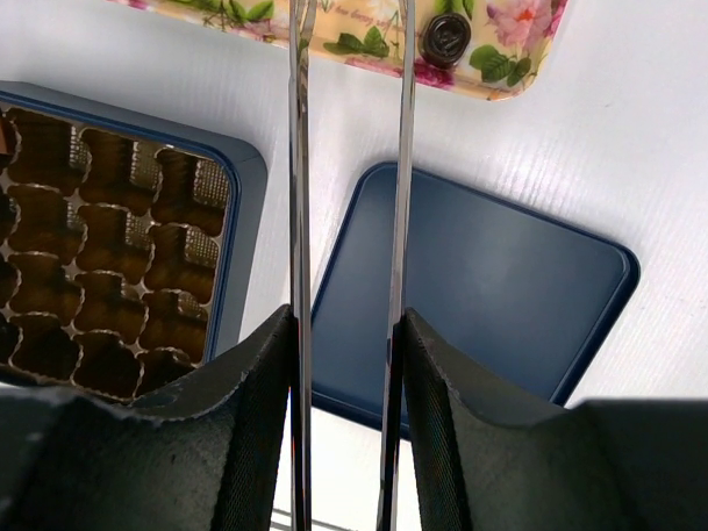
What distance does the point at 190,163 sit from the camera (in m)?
0.274

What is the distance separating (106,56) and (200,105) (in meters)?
0.063

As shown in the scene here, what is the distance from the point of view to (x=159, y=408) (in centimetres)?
6.7

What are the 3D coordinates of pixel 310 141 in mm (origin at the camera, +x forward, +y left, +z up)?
(280, 26, 77)

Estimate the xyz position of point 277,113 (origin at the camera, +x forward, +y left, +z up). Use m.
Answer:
(0.277, 0.047, 0.093)

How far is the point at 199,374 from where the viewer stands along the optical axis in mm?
89

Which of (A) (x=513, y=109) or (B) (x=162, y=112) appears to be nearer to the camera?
(A) (x=513, y=109)

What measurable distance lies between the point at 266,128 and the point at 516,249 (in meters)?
0.174

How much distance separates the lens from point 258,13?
25.8 cm

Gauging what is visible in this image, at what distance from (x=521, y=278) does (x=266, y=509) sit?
0.240 m

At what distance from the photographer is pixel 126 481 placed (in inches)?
1.73

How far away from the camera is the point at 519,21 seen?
0.246m

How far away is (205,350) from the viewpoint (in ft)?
0.891

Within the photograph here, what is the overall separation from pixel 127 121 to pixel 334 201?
125mm

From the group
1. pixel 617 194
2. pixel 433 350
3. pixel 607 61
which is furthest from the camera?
pixel 617 194

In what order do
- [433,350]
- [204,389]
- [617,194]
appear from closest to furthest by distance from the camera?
[204,389] → [433,350] → [617,194]

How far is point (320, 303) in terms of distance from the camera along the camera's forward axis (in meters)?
0.315

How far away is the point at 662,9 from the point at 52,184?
354mm

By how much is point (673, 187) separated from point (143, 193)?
323 mm

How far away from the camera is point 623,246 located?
275 millimetres

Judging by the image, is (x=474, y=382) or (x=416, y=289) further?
(x=416, y=289)

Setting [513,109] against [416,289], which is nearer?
[513,109]

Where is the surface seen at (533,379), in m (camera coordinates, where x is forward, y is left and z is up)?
(0.318, -0.126, -0.080)
